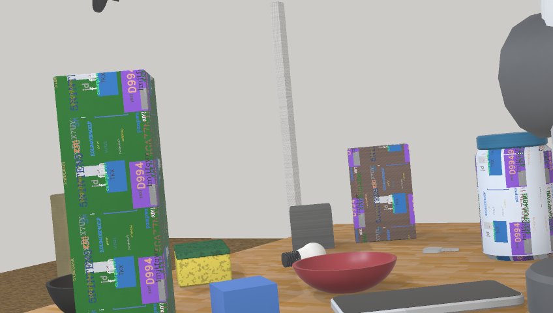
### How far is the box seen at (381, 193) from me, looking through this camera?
993 millimetres

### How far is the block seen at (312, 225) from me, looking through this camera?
970 millimetres

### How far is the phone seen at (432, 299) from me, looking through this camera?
600 millimetres

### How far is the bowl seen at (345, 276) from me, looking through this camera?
665 millimetres

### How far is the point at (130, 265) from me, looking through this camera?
547 millimetres

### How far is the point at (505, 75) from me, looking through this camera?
555 millimetres

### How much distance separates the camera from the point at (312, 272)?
676 millimetres

